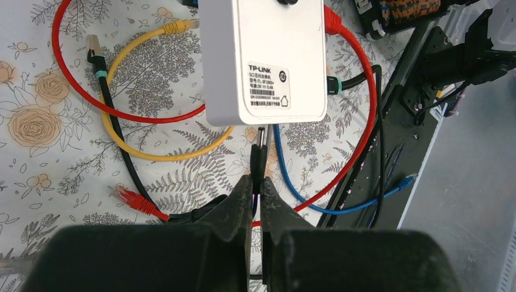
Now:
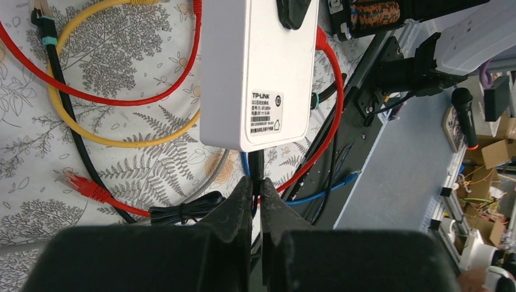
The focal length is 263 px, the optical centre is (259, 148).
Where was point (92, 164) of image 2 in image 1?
[139, 179]
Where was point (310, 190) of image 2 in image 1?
[360, 197]
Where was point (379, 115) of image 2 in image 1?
[432, 112]
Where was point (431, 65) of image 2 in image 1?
[485, 45]
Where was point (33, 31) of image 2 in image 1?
[89, 69]
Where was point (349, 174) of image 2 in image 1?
[404, 178]
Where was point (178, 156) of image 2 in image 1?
[217, 168]
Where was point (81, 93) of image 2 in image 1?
[127, 115]
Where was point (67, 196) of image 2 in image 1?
[119, 209]
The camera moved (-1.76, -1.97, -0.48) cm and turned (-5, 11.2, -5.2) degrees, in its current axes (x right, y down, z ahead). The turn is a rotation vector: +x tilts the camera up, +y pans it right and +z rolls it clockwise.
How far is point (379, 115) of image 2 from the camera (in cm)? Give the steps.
In image 1: (432, 112)
Lens distortion: small
Without the rotation = (432, 112) rotated by (5, -11.2, 5.2) degrees = (371, 105)
Parallax in y = 105 − 115 = -10 px
Pixels from centre = 105 − 148 = -43 px
Depth = (focal length × move down − pixels from centre × move ahead) / parallax = (263 × (-1.97) − (-43) × (-0.48)) / (-10) = (-518.11 − 20.64) / (-10) = -538.75 / (-10) = 53.9 cm
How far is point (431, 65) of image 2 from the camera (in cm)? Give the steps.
In image 1: (485, 45)
Lens distortion: small
Without the rotation = (485, 45) rotated by (5, -11.2, 5.2) degrees = (421, 51)
Parallax in y = 51 − 65 = -14 px
Pixels from centre = 51 − 148 = -97 px
Depth = (focal length × move down − pixels from centre × move ahead) / parallax = (263 × (-1.97) − (-97) × (-0.48)) / (-14) = (-518.11 − 46.56) / (-14) = -564.67 / (-14) = 40.3 cm
